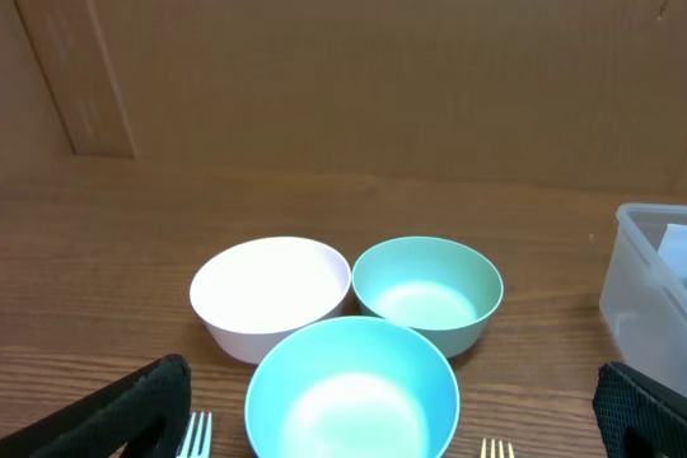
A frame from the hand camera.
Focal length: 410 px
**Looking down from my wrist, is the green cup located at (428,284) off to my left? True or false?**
false

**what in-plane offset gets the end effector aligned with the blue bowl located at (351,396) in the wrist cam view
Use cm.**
Adjust 3.0 cm to the left and 15.1 cm down.

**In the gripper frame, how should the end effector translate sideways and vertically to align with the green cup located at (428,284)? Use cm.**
To line the gripper up with the green cup located at (428,284) in its own frame, it should move 2.9 cm to the right and 14.3 cm down.

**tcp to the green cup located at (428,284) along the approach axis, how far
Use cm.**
Approx. 25.4 cm.

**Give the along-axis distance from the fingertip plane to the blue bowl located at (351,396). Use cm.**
It's 13.0 cm.

